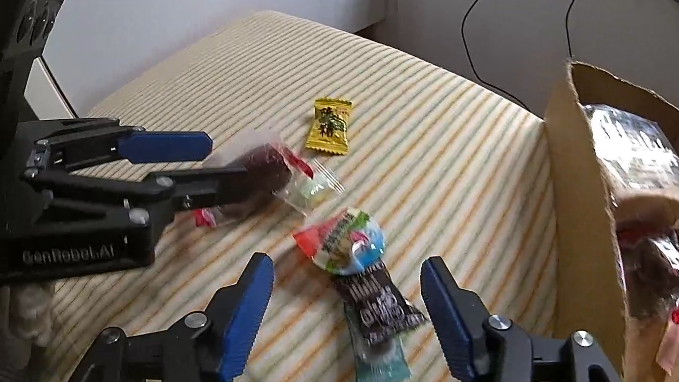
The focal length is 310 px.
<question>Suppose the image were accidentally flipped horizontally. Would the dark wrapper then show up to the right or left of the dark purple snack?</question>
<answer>left</answer>
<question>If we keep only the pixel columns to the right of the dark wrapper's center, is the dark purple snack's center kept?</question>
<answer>no</answer>
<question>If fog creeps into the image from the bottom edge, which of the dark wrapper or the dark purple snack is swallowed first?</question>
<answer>the dark wrapper</answer>
